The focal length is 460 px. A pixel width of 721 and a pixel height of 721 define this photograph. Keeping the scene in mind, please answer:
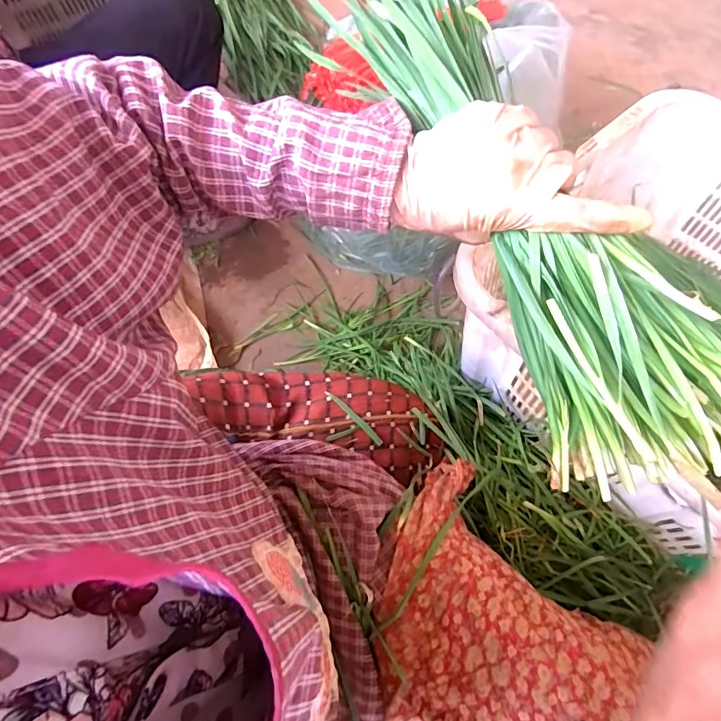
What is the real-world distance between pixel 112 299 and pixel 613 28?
5.266ft

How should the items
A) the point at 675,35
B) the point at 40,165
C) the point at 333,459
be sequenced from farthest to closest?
1. the point at 675,35
2. the point at 333,459
3. the point at 40,165

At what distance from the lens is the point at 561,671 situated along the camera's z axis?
1.094 ft

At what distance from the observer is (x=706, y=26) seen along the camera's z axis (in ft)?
3.973

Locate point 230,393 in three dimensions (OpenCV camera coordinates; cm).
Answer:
(-15.0, 3.8, 55.6)

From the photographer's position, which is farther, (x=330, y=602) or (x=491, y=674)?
(x=330, y=602)

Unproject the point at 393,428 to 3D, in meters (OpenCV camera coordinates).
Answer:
(0.044, 0.084, 0.576)

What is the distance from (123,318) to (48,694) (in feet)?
0.581

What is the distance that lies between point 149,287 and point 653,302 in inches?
12.14

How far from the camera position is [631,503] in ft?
1.702

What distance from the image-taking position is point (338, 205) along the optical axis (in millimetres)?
311

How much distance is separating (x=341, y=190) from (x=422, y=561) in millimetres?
305

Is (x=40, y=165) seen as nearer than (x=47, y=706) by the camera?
No

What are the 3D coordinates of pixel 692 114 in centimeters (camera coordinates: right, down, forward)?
(45.4, -33.6, 59.0)

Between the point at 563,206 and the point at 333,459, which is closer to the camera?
the point at 563,206

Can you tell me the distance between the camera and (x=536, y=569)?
20.99 inches

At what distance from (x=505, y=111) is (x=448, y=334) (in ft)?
2.081

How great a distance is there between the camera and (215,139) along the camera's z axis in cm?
31.8

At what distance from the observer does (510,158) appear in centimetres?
26.0

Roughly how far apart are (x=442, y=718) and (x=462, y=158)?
1.369 ft

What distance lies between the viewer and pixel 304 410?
575 millimetres

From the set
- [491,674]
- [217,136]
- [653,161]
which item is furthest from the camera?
[653,161]

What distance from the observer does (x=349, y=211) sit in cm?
31.4
